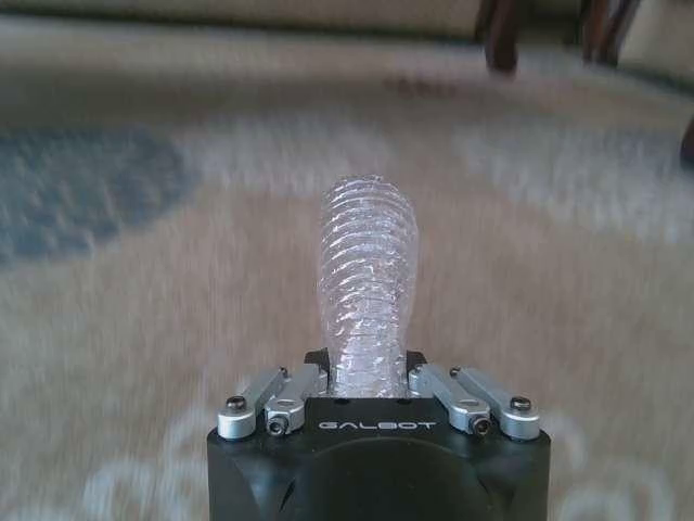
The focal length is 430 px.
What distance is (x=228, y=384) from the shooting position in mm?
301

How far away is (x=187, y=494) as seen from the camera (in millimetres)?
238

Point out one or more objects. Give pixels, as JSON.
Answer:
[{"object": "clear ribbed tube", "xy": [368, 284]}]
